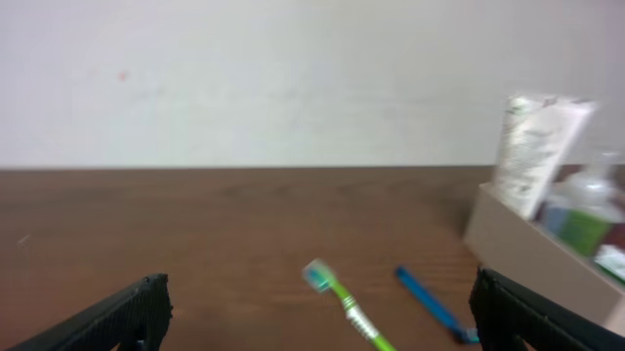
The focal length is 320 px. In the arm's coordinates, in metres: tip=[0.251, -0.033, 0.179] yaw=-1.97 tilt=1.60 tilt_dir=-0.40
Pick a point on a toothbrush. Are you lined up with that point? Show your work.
Toothbrush: pixel (319, 277)
Spot straight below the gripper: below the image
Error right in the image ≈ 0.023 m
Error up in the image ≈ 0.205 m
Image right, in the arm's axes = (cos(yaw), sin(yaw)) = (cos(-1.97), sin(-1.97)) = (-0.389, -0.921)
Image up, in the arm's axes = (-sin(yaw), cos(yaw)) = (0.921, -0.389)
Move = error right × image right + error up × image up = 0.023 × (-0.389, -0.921) + 0.205 × (0.921, -0.389) = (0.180, -0.101) m
New position = tip + move = (0.251, -0.033) + (0.180, -0.101) = (0.431, -0.134) m
Distance to move = √(0.180² + (-0.101)²) = 0.206 m
Lined up (within 0.02 m)? 0.206 ≥ 0.02, so no
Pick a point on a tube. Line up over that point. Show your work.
Tube: pixel (545, 121)
Spot straight below the gripper: below the image
Error right in the image ≈ 0.252 m
Error up in the image ≈ 0.262 m
Image right, in the arm's axes = (cos(yaw), sin(yaw)) = (cos(-1.97), sin(-1.97)) = (-0.389, -0.921)
Image up, in the arm's axes = (-sin(yaw), cos(yaw)) = (0.921, -0.389)
Move = error right × image right + error up × image up = 0.252 × (-0.389, -0.921) + 0.262 × (0.921, -0.389) = (0.143, -0.334) m
New position = tip + move = (0.251, -0.033) + (0.143, -0.334) = (0.394, -0.367) m
Distance to move = √(0.143² + (-0.334)²) = 0.363 m
Lined up before the move (within 0.02 m)? 0.363 ≥ 0.02, so no
